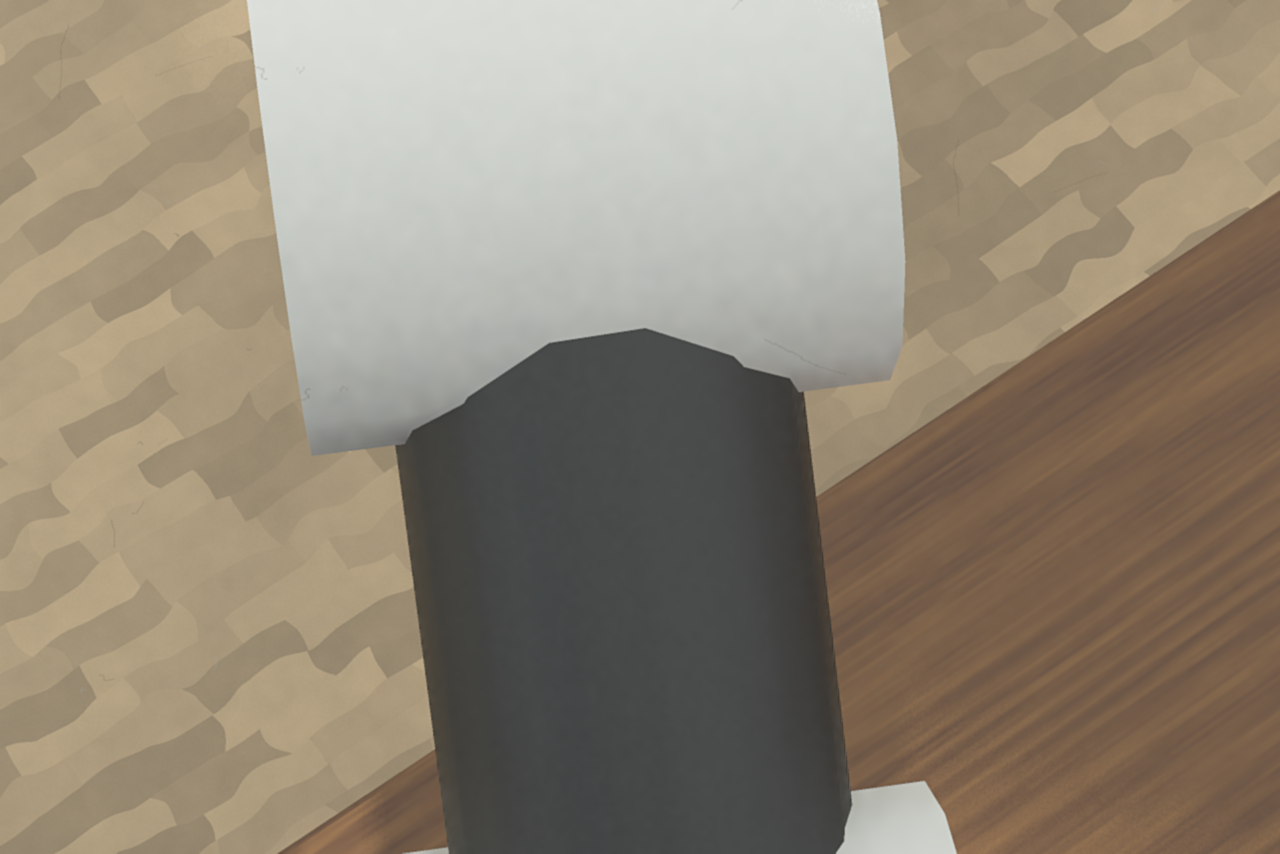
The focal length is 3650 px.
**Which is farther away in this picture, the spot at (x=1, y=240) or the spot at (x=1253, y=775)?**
spot at (x=1, y=240)

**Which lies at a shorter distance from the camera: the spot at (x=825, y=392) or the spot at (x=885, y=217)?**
spot at (x=885, y=217)

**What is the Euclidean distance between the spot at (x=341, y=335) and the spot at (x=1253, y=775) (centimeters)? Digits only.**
32.2

